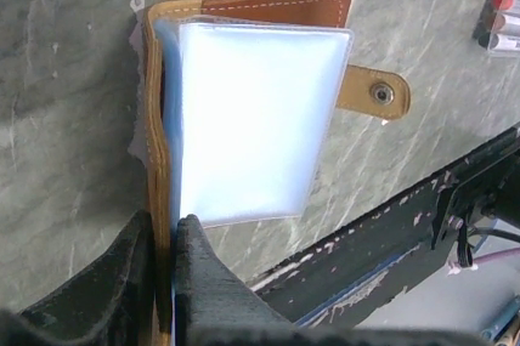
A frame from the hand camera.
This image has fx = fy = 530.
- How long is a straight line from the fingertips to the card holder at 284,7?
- 10.2 cm
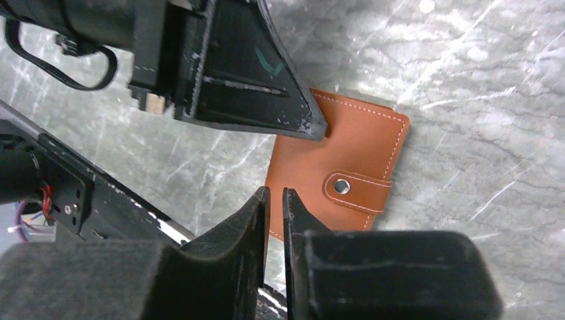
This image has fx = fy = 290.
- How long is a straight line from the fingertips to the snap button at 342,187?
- 5.3 cm
